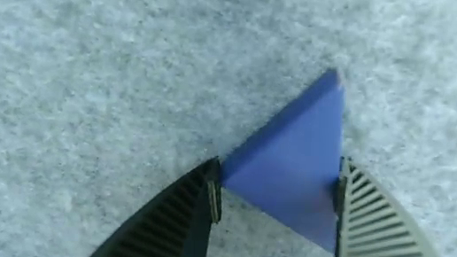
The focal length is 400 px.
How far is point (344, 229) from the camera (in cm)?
9.2
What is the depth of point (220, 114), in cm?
10.4
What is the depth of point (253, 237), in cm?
13.4
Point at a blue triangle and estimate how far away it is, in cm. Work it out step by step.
Location: (284, 170)
Edge pixels: (231, 153), (339, 161)
Span in the image = √((339 − 231)² + (161 − 153)²) = 108 px
Physical span ≈ 2.9 cm
Distance = focal length × physical span / span in the image = 400 × 2.9 / 108 = 10.7 cm
